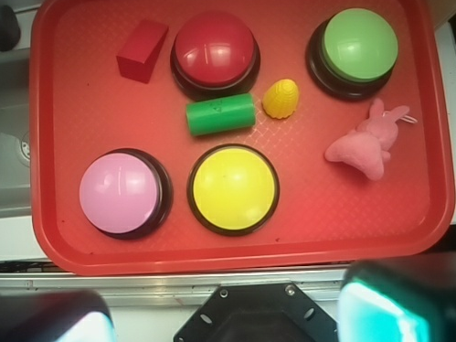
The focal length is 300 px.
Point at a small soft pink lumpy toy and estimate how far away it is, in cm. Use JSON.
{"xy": [364, 148], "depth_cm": 26.1}
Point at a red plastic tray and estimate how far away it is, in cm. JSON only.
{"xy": [333, 217], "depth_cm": 29.4}
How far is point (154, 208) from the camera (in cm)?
26.5
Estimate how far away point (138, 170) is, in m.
0.263
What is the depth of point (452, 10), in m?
0.269
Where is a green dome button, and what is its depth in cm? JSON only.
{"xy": [359, 43], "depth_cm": 26.6}
